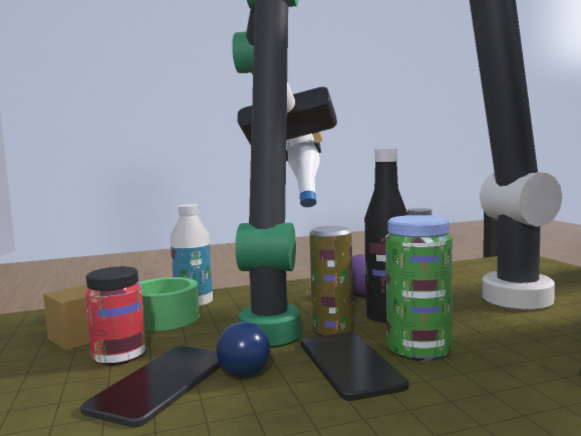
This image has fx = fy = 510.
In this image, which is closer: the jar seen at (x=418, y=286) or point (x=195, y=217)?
The jar seen at (x=418, y=286).
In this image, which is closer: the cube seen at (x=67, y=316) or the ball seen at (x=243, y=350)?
The ball.
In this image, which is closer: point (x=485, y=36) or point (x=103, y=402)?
Point (x=103, y=402).
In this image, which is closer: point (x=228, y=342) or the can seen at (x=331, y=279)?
Point (x=228, y=342).
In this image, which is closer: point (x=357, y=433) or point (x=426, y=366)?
Point (x=357, y=433).
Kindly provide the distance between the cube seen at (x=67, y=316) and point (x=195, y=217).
0.236 metres.
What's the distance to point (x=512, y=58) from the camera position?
0.662 metres.
